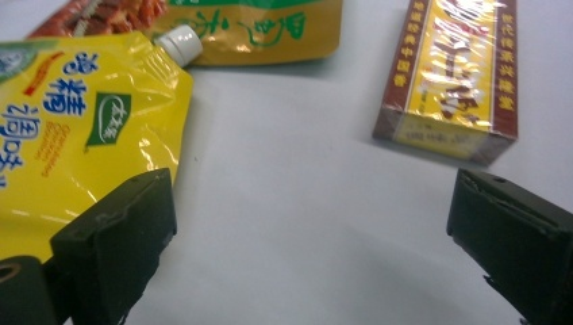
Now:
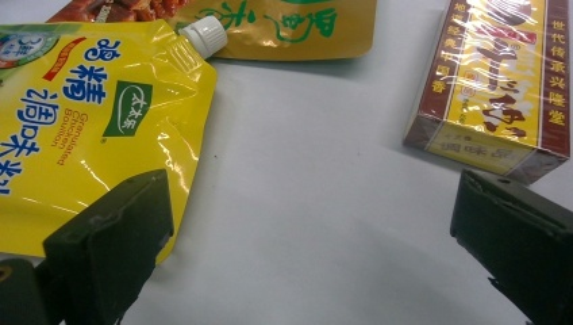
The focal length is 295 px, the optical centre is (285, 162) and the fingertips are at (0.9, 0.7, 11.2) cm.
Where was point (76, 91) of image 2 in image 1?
[57, 104]
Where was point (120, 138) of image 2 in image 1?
[103, 147]
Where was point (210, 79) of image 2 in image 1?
[186, 85]
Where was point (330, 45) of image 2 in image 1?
[300, 47]
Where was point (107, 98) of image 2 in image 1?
[87, 109]
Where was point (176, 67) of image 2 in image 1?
[153, 75]
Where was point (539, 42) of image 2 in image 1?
[490, 35]
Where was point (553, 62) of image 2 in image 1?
[503, 53]
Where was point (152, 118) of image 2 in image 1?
[132, 126]
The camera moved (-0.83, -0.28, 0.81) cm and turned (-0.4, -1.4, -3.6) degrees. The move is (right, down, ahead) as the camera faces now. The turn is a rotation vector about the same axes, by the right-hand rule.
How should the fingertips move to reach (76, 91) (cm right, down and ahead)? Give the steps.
Match in image 1: (57, 104)
Lens distortion: small
With the camera's turn undone = (57, 104) rotated by (0.4, 1.4, 3.6) degrees = (72, 89)
Shift in x = 72 - 76 = -4 px, too small to triangulate
Estimated depth: about 15.5 cm
Right of the camera = (x - centre x) * depth / focal length = (76 - 285) * 15.5 / 295 = -11.0 cm
Down from the camera = (y - centre y) * depth / focal length = (91 - 162) * 15.5 / 295 = -3.7 cm
Offset = (right, down, depth) - fingertips = (-11.0, -3.7, 15.5) - (0.9, 0.7, 11.2) = (-11.9, -4.4, 4.3) cm
Between the fingers? no
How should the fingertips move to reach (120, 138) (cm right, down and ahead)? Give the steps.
Match in image 1: (103, 147)
Lens distortion: small
With the camera's turn undone = (103, 147) rotated by (0.4, 1.4, 3.6) degrees = (114, 134)
Shift in x = 114 - 120 = -6 px, too small to triangulate
Estimated depth: about 14.7 cm
Right of the camera = (x - centre x) * depth / focal length = (120 - 285) * 14.7 / 295 = -8.2 cm
Down from the camera = (y - centre y) * depth / focal length = (138 - 162) * 14.7 / 295 = -1.2 cm
Offset = (right, down, depth) - fingertips = (-8.2, -1.2, 14.7) - (0.9, 0.7, 11.2) = (-9.1, -1.9, 3.5) cm
Between the fingers? no
